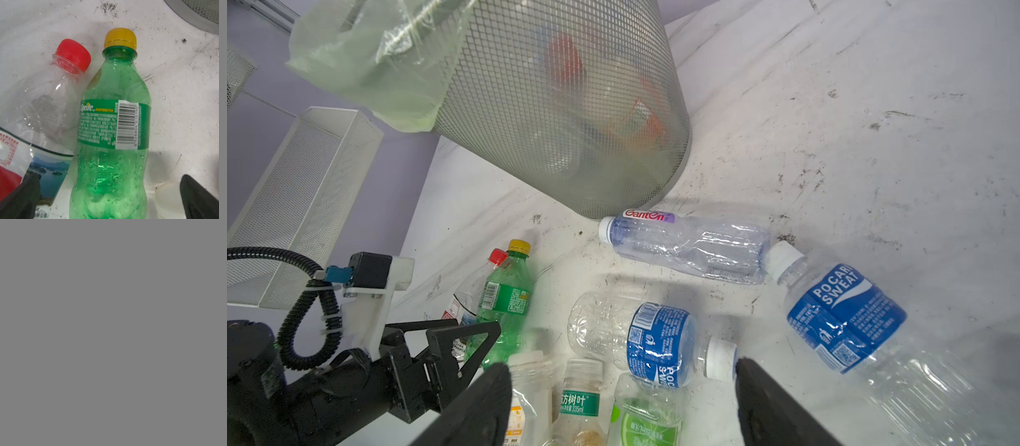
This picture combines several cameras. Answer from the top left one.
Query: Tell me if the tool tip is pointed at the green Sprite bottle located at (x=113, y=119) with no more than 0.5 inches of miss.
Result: nope
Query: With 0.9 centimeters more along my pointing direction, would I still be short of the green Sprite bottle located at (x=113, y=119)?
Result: yep
